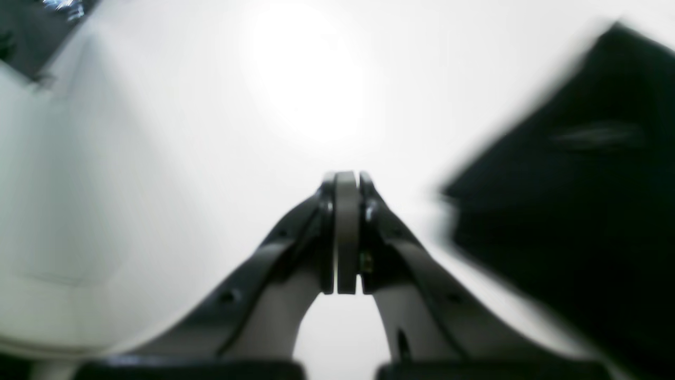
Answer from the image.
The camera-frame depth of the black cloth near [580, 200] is twenty-three centimetres.
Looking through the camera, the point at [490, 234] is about twenty-five centimetres away.
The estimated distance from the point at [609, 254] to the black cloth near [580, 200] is four centimetres.
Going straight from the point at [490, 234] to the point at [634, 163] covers twelve centimetres.
